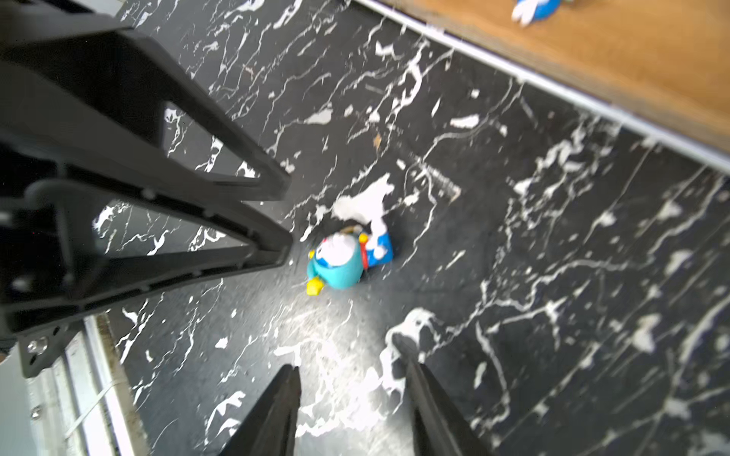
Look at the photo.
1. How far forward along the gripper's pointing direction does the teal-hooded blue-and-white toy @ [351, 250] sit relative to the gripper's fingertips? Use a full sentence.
In the gripper's forward direction, the gap from the tips to the teal-hooded blue-and-white toy @ [351, 250] measures 5.4cm.
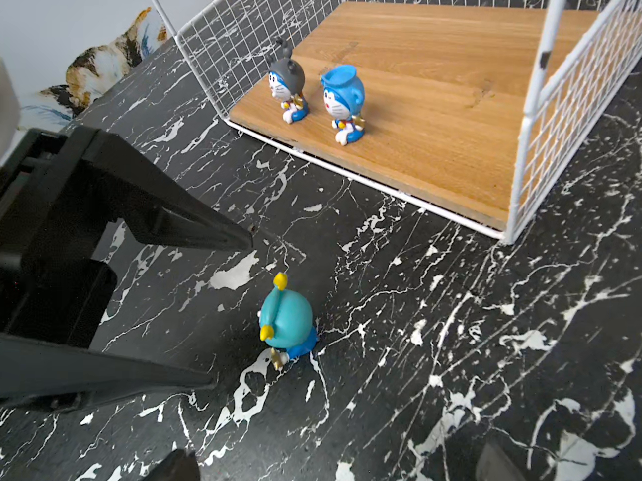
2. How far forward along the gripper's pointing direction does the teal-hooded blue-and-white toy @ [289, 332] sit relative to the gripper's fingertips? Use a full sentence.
In the gripper's forward direction, the gap from the tips to the teal-hooded blue-and-white toy @ [289, 332] measures 7.0cm.
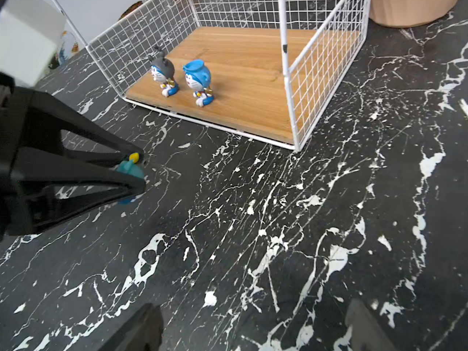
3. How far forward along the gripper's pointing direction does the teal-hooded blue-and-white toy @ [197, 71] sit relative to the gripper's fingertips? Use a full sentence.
In the gripper's forward direction, the gap from the tips to the teal-hooded blue-and-white toy @ [197, 71] measures 22.6cm.
